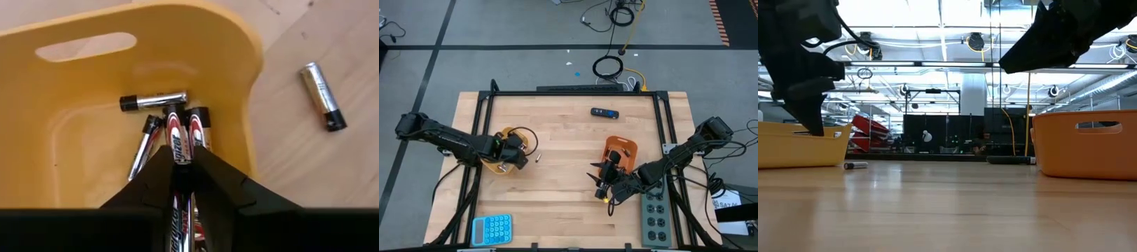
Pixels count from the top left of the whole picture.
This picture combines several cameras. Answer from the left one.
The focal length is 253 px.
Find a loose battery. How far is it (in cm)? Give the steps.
Location: (320, 95)
Edges: (306, 65), (337, 129)
Size in pixels = √((337 − 306)² + (129 − 65)²) = 71 px
True size ≈ 4.4 cm
Depth = focal length × true size ÷ size in pixels = 253 × 4.4 ÷ 71 = 15.7 cm
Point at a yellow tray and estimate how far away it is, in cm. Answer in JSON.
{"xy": [0, 120], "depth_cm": 14.1}
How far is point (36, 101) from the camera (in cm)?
15.4
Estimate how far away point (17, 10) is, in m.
0.194
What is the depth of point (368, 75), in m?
0.153
